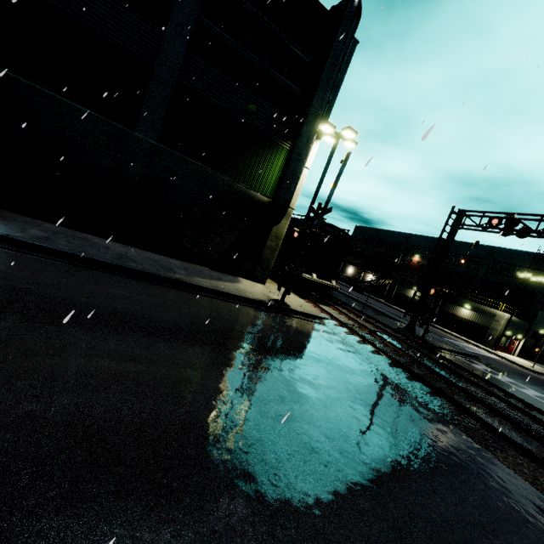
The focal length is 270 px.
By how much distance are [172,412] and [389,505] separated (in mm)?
3409

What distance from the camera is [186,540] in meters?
2.56

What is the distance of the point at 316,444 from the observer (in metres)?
4.59

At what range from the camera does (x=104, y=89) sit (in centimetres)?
1146

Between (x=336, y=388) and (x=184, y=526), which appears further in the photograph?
(x=336, y=388)

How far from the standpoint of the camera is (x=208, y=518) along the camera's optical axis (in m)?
2.82

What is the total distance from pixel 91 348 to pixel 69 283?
3.30 m

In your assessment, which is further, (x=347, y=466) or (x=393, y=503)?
(x=347, y=466)

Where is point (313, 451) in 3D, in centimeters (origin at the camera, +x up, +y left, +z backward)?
(-289, -66, -437)

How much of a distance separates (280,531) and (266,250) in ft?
45.9

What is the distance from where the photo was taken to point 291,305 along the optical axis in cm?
1380

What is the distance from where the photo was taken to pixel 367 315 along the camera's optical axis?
20.2 metres

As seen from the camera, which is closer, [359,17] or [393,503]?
[393,503]

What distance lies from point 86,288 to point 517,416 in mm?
15130

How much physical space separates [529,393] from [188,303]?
20.3 meters

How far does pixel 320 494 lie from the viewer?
3.62 m

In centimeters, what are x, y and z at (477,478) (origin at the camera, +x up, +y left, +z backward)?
(-409, -405, -537)

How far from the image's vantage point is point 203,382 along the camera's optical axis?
510cm

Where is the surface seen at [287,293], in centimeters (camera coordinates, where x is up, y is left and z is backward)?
(-106, -77, -1324)

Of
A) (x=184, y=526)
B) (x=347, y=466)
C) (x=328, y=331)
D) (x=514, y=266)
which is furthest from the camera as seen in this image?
(x=514, y=266)

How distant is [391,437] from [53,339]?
6735 mm

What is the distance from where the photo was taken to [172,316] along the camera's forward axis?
754cm

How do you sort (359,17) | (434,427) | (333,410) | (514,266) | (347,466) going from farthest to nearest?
(514,266) > (359,17) > (434,427) > (333,410) > (347,466)
